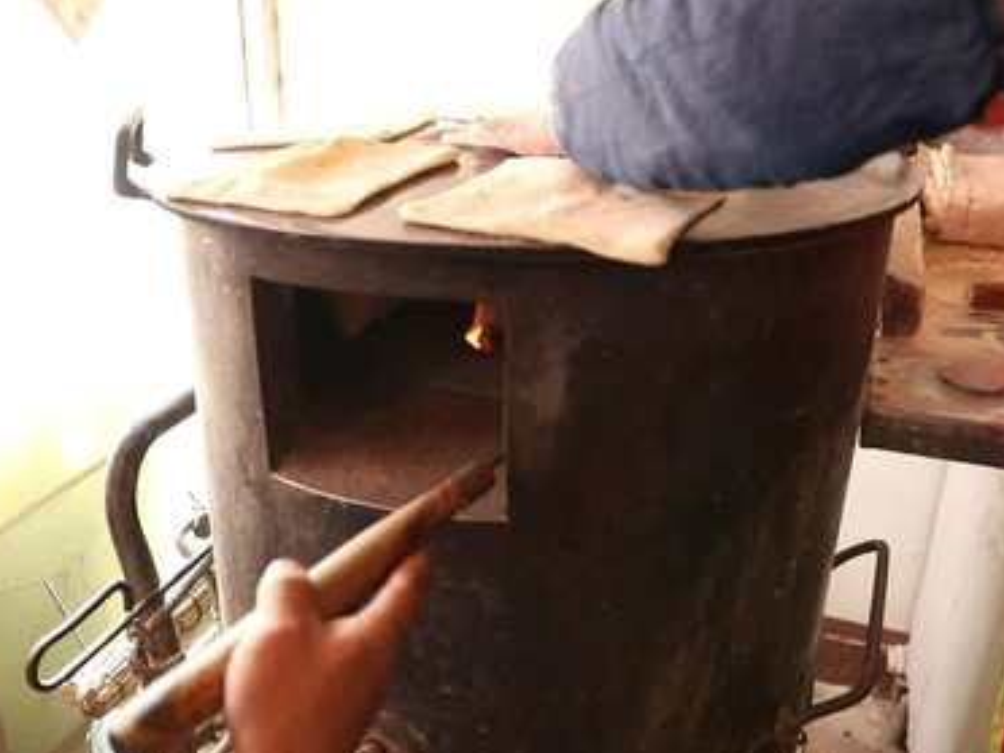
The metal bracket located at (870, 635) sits 100.4 centimetres from the camera.
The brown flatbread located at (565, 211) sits 70.5 centimetres from the camera.
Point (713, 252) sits 69.7 centimetres from the camera.
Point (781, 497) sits 79.2 centimetres from the camera.
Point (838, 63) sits 56.4 centimetres from the camera.
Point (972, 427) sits 85.5 centimetres from the camera.
